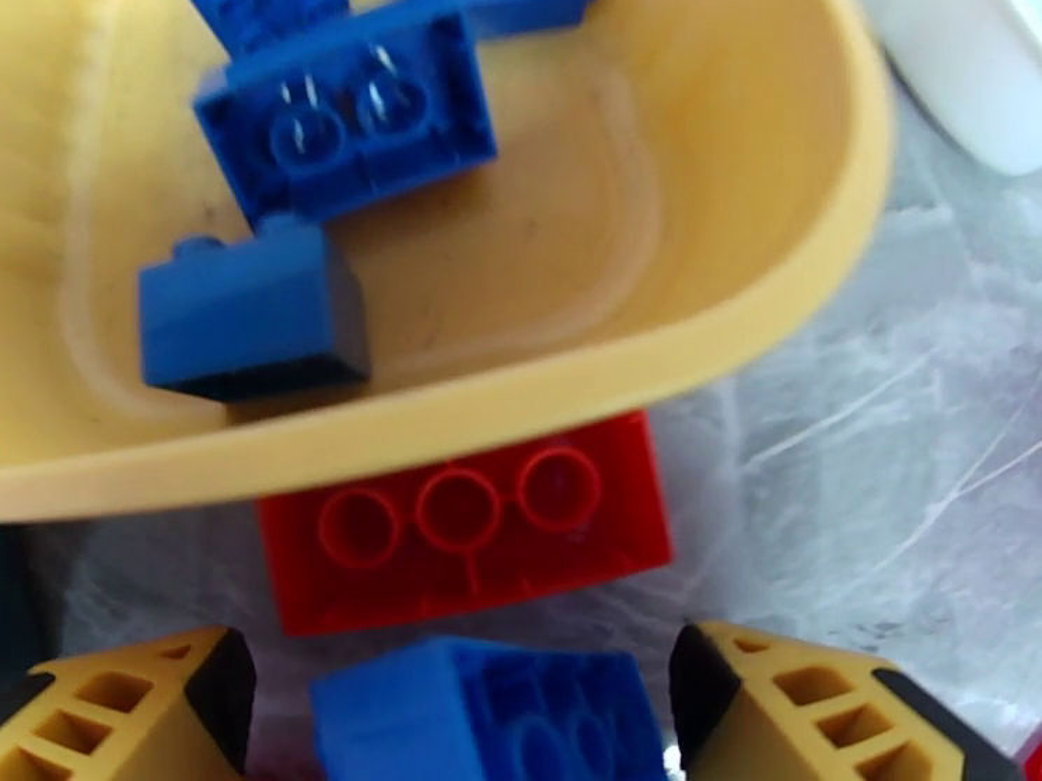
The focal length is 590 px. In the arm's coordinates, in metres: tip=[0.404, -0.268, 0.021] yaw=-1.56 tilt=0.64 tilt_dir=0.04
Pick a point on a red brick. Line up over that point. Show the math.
Red brick: at (469, 517)
Spot straight below the gripper: (479, 632)
Offset right in the image ~ -0.002 m
Offset up in the image ~ 0.024 m
Image right, in the arm's axes = (cos(yaw), sin(yaw)) = (cos(-1.56), sin(-1.56)) = (0.011, -1.000)
Image up, in the arm's axes = (-sin(yaw), cos(yaw)) = (1.000, 0.011)
Move = offset right * image right + offset up * image up = -0.002 * (0.011, -1.000) + 0.024 * (1.000, 0.011) = (0.024, 0.002) m
Goal = tip + move = (0.404, -0.268) + (0.024, 0.002) = (0.428, -0.266) m
Length of the move = sqrt(0.024**2 + 0.002**2) = 0.024 m
Lined up before moving (within 0.02 m)? 0.024 >= 0.02, so no
